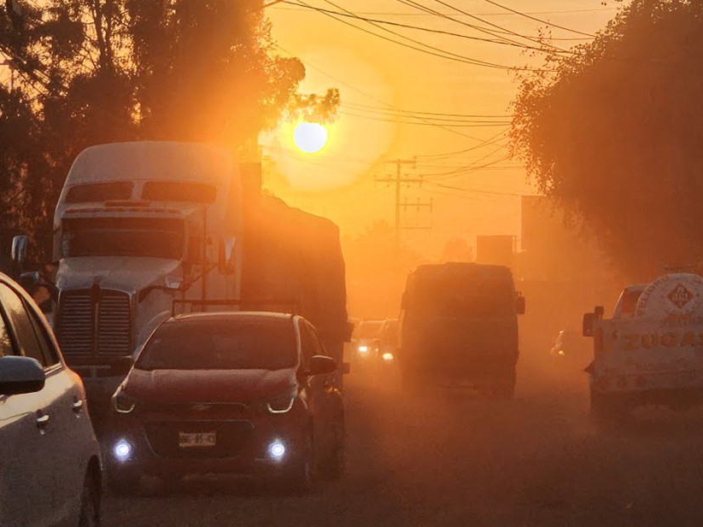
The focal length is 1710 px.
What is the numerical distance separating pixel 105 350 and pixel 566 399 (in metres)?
12.0

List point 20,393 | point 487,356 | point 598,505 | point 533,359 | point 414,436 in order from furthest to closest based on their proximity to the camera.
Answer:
point 533,359 > point 487,356 > point 414,436 > point 598,505 > point 20,393

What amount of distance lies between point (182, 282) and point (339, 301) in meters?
8.95

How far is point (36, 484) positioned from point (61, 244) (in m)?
19.4

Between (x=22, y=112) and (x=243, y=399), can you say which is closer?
(x=243, y=399)

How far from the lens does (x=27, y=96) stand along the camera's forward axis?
168 feet

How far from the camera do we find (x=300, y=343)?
58.1 feet

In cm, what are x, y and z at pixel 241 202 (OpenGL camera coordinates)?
(-194, 109, -3049)

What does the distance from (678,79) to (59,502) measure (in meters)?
40.0

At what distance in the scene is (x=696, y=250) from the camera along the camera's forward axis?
4793 centimetres

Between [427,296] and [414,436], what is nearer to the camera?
[414,436]

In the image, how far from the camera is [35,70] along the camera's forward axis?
52.7 m

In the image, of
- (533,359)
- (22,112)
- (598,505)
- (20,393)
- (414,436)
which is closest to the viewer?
(20,393)

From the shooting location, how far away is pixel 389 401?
113 ft

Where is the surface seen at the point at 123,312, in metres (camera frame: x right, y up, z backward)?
(-3.50, -0.75, -26.76)

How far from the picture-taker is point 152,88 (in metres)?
54.5

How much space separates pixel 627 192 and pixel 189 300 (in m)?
24.3

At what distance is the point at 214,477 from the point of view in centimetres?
1869

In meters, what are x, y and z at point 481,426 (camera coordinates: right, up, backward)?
(1.96, -2.47, -25.92)

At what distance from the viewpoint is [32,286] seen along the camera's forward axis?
27939 mm

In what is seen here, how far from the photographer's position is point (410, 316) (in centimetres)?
3598

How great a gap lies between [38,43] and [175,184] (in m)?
27.4

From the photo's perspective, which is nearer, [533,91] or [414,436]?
[414,436]
